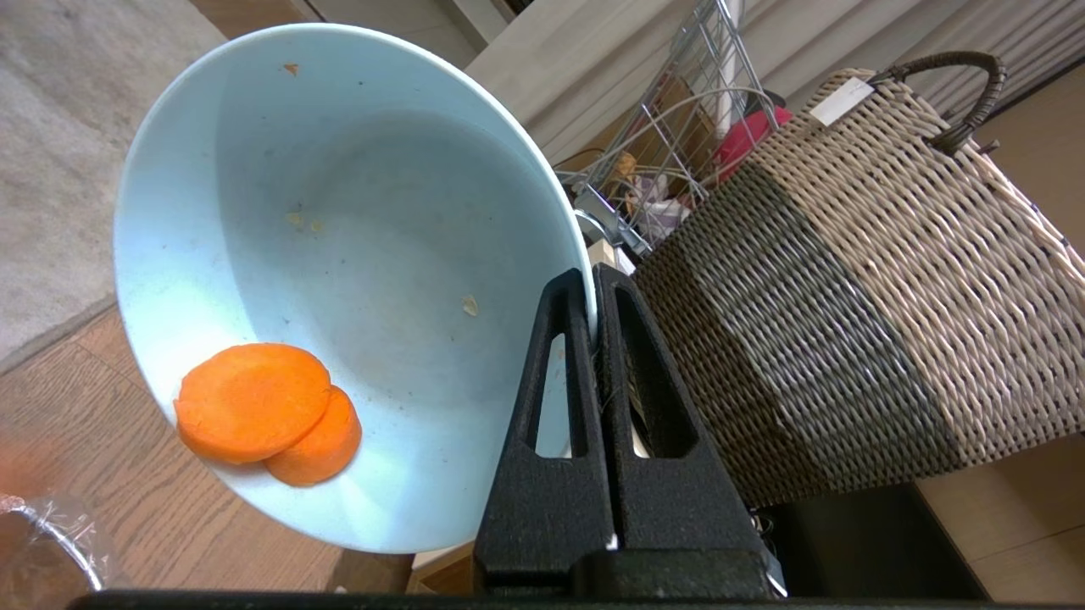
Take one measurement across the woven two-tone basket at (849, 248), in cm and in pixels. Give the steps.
Real size: about 36.9 cm
Edge pixels: (795, 116), (942, 472)
Apparent size = sqrt((942 - 795)^2 + (472 - 116)^2) = 385 px
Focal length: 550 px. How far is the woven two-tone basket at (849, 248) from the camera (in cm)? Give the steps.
Distance = focal length * real size / apparent size = 550 * 36.9 / 385 = 52.7 cm
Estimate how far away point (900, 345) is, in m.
0.48
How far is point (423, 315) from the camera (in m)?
0.23
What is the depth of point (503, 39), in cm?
146.4
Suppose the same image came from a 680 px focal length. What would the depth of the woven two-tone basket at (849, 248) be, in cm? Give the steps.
Distance = focal length * real size / apparent size = 680 * 36.9 / 385 = 65.2 cm
